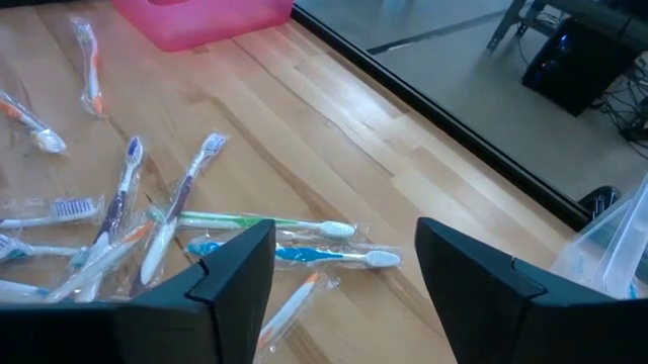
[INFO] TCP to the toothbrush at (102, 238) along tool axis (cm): 12.6
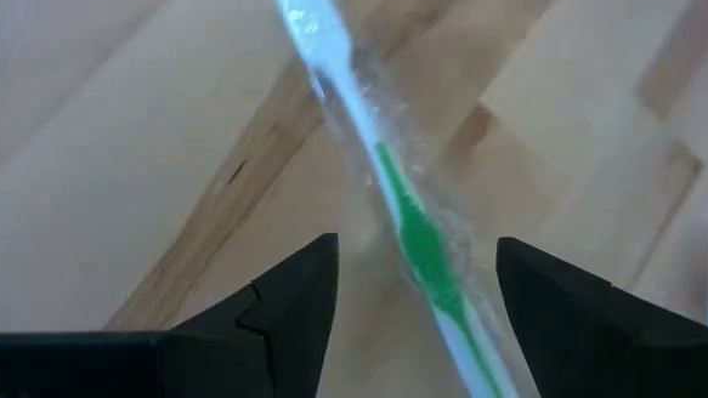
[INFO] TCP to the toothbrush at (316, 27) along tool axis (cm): 2.6
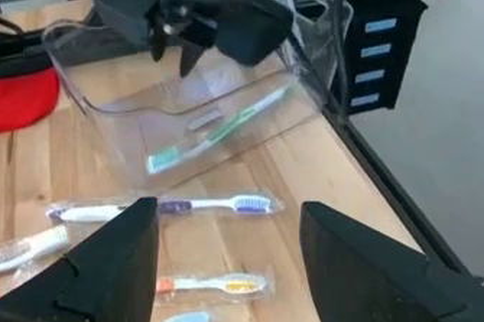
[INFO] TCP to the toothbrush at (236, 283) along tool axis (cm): 18.5
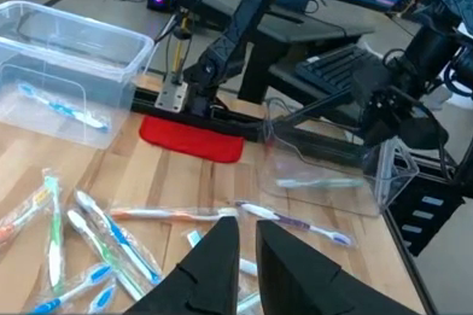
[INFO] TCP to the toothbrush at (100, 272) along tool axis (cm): 27.3
